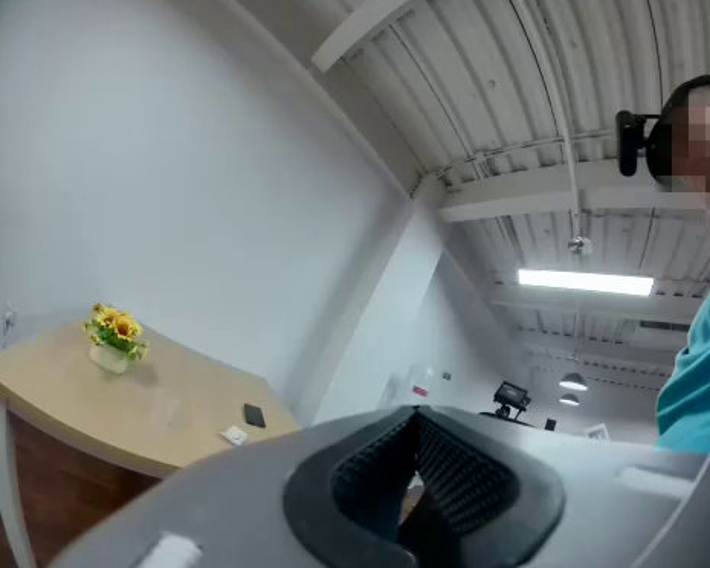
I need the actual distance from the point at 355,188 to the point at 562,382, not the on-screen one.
4.69 metres
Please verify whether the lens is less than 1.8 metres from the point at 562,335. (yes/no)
No
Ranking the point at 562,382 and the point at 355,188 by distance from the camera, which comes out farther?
The point at 562,382
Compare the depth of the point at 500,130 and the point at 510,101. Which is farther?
The point at 500,130
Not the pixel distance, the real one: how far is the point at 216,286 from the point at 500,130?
2.24 metres
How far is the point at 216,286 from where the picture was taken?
1.29 metres
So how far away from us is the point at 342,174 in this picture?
1.73 metres
